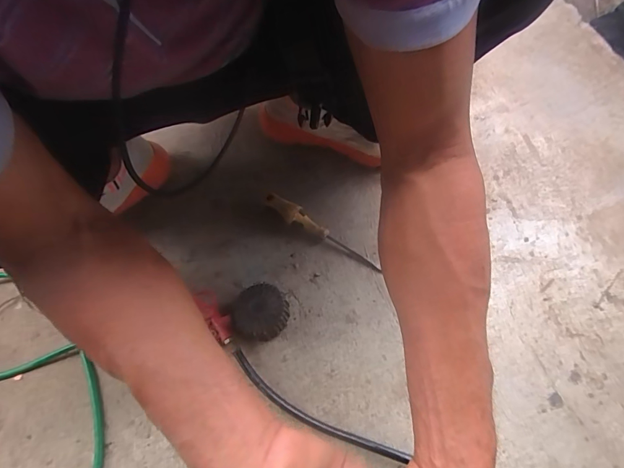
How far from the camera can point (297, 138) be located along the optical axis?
66.9cm

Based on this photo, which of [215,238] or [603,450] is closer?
[603,450]

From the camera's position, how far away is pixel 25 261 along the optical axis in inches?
11.37

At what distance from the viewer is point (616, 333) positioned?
472 millimetres

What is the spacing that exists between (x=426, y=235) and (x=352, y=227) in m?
0.283

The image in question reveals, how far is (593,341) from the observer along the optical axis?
47.3 cm

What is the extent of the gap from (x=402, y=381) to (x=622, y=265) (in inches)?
13.38

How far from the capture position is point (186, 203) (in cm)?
64.0

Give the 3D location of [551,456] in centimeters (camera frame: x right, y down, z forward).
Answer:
(27.3, 25.3, 42.8)

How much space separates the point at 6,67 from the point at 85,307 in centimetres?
16.6

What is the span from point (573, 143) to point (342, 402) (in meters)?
0.552

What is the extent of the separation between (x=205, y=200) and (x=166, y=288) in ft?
1.124

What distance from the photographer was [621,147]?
606 mm

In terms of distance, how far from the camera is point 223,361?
310mm

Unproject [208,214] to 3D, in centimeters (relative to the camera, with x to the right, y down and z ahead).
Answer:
(-16.8, -3.2, 63.3)

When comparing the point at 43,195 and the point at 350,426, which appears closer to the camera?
the point at 43,195

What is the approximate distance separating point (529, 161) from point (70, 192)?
62.7 centimetres

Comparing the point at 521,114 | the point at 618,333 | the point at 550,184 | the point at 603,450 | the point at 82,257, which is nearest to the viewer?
the point at 82,257

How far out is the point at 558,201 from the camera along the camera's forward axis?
1.854ft

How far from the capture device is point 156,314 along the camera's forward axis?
31.0cm

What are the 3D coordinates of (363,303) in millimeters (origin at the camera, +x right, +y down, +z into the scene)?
(71, 95, 521)

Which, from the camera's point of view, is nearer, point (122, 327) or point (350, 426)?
point (122, 327)

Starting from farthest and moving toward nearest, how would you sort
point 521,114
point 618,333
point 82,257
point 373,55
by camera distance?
point 521,114 > point 618,333 > point 82,257 > point 373,55
